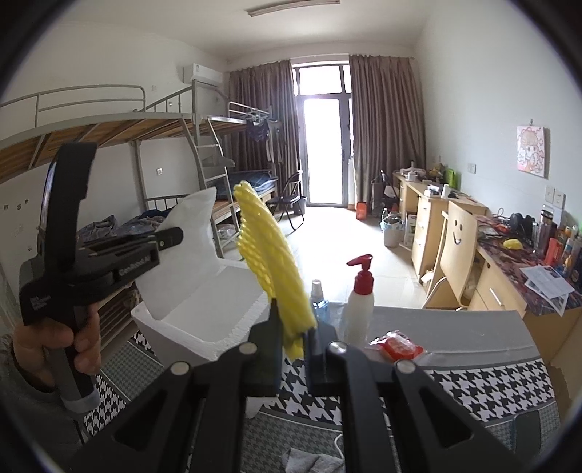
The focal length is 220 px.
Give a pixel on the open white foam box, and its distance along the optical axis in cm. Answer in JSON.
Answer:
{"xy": [204, 309], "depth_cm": 36.5}

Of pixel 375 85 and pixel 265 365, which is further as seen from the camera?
pixel 375 85

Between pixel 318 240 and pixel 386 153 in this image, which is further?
pixel 386 153

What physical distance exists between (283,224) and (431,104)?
9.595 feet

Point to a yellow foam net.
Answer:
[269,254]

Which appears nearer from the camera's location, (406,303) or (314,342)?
(314,342)

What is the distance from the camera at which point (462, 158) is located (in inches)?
65.33

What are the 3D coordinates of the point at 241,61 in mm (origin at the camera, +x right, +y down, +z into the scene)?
(-930, -3465, 2991)

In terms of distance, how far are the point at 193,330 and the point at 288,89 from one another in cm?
394.3

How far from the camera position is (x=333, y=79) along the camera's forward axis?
298.4 cm

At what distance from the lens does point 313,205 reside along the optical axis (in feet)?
13.28

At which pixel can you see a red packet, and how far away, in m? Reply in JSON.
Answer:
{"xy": [398, 345], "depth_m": 0.335}

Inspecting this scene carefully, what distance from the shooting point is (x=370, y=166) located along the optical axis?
10.784ft

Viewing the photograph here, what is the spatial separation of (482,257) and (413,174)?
182.4cm

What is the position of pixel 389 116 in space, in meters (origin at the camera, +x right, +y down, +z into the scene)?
(1.564, -2.107, 2.868)

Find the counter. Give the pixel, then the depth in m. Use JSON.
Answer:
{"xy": [473, 338], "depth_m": 0.326}

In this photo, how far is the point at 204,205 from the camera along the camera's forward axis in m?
0.23

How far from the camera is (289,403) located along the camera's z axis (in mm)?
281

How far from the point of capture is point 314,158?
367.6cm

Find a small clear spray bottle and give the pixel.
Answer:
(318, 298)

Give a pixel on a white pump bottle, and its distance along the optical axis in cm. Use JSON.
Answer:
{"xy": [359, 305], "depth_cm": 28.9}

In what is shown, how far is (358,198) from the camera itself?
3501 millimetres

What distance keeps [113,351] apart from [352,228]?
3026 millimetres
